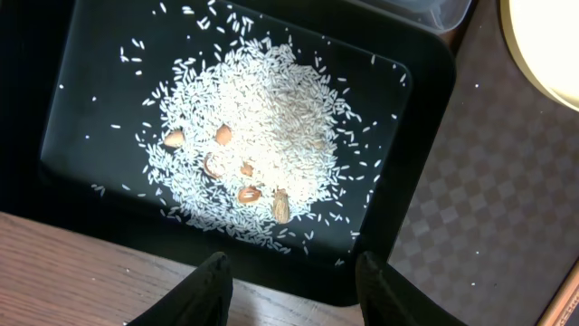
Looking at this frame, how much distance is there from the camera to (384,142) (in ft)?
0.737

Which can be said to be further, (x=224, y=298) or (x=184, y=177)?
(x=184, y=177)

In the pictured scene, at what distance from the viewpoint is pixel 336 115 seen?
22.0 centimetres

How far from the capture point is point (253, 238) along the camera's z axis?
0.229m

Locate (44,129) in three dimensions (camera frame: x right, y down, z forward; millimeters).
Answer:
(-181, -25, 213)

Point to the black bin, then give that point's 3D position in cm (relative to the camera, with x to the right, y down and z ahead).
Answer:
[82,91], at (-15.1, -5.3, 21.1)

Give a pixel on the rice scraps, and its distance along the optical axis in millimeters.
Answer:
(263, 128), 214 millimeters

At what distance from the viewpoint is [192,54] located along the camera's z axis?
0.210 metres

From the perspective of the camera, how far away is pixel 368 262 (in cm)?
8.4

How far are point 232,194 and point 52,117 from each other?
143mm

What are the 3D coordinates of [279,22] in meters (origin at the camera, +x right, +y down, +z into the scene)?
(-0.009, -0.101, 0.209)

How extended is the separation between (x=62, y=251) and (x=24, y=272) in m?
0.035

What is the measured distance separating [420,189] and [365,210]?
46 mm

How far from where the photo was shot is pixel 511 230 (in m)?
0.238

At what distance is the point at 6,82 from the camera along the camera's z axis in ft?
0.599

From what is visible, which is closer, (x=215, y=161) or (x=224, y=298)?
(x=224, y=298)

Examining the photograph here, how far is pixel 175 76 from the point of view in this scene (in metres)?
0.211

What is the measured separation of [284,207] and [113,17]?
7.19 inches

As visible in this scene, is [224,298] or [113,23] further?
[113,23]
